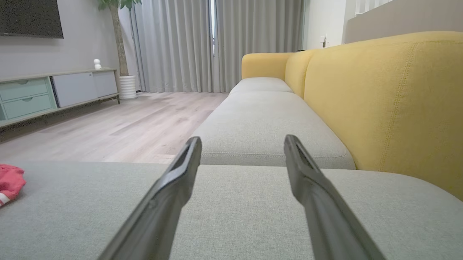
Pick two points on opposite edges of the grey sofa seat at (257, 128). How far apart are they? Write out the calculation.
True span ≈ 50.9 cm
Edges: (199, 126), (332, 131)
Span in the image = √((332 − 199)² + (131 − 126)²) = 133 px
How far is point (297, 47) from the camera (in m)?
3.376
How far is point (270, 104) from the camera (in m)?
1.103
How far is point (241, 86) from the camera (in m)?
1.979
